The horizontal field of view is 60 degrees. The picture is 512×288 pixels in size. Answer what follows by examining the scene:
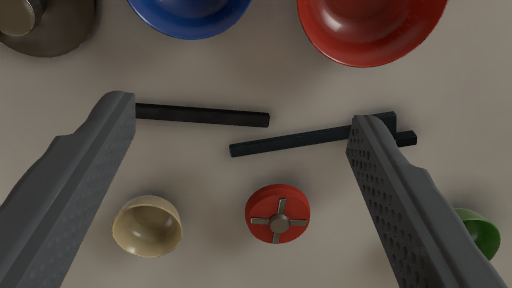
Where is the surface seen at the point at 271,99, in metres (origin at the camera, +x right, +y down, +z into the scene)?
(0.016, -0.045, 0.453)

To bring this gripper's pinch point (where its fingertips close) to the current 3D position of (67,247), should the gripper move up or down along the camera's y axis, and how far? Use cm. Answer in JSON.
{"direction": "down", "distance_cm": 3.2}

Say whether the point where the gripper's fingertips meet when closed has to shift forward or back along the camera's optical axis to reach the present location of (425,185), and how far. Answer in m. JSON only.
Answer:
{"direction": "back", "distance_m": 0.043}

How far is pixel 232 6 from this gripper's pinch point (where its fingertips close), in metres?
0.235

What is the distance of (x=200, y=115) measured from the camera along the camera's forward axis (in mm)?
445

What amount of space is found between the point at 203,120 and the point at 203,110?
0.010 meters

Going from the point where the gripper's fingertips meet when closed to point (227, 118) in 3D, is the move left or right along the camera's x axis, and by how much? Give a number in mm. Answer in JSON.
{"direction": "left", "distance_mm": 24}

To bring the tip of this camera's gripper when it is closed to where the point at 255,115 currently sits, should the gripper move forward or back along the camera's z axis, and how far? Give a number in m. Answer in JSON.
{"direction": "forward", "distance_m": 0.282}

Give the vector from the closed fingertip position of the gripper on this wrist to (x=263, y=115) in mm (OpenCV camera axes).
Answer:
(12, -21, 283)

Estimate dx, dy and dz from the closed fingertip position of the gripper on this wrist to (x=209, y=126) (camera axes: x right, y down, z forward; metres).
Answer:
(-0.044, -0.011, 0.295)

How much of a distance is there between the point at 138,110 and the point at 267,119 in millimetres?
129

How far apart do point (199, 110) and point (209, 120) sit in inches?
0.57

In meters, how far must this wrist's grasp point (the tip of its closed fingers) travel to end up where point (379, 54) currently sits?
0.259

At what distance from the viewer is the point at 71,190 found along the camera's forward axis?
105mm

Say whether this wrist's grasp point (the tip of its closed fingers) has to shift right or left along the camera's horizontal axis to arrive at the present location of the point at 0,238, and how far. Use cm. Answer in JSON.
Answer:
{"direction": "left", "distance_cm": 4.6}

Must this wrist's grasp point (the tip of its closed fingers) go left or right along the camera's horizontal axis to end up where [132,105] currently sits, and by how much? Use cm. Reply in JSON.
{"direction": "left", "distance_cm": 3.9}

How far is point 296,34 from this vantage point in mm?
420

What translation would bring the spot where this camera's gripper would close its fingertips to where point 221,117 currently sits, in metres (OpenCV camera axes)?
(-0.030, -0.019, 0.280)

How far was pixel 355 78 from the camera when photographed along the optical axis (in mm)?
447

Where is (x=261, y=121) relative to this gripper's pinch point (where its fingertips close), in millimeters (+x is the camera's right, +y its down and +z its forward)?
(10, -15, 285)
